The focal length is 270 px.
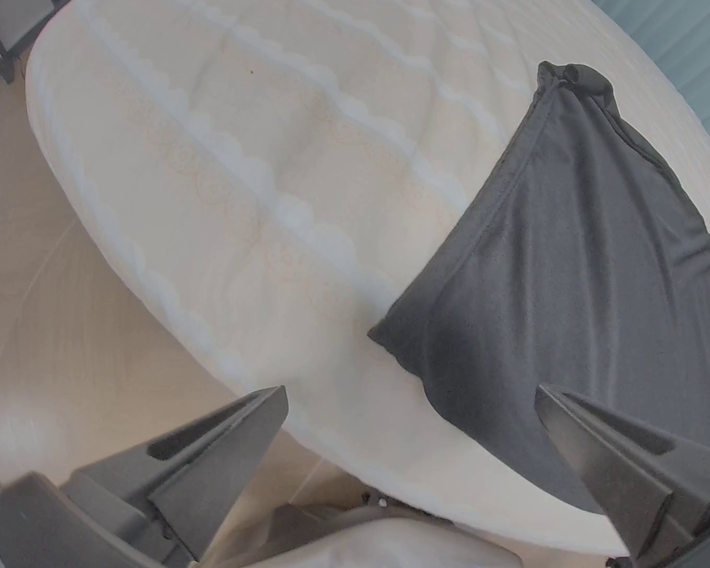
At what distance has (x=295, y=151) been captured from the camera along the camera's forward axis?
140 mm

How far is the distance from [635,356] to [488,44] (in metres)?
0.321

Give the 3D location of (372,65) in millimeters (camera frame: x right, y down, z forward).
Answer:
(6, -155, 159)

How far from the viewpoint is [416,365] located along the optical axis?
0.408 feet

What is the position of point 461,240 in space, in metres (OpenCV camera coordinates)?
(0.059, -0.024, 0.141)

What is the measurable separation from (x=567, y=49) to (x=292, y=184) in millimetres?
444

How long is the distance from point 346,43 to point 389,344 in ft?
0.698

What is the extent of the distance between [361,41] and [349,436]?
0.261 m

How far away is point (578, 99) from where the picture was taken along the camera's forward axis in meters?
0.188

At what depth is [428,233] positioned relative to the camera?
0.142 m

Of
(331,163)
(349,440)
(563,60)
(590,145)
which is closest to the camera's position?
(349,440)

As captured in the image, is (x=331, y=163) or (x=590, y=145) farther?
(x=590, y=145)

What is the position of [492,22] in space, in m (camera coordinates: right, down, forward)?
(0.144, -0.303, 0.201)

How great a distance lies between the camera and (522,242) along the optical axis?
0.143 meters

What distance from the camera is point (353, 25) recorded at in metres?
0.167

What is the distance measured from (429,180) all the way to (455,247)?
0.043 m

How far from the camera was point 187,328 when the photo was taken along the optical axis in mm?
128

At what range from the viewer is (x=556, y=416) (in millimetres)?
66

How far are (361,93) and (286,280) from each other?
0.128 metres

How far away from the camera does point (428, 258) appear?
139 mm

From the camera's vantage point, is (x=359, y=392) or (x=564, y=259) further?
(x=564, y=259)

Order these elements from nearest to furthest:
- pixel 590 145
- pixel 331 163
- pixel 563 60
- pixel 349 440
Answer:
1. pixel 349 440
2. pixel 331 163
3. pixel 590 145
4. pixel 563 60
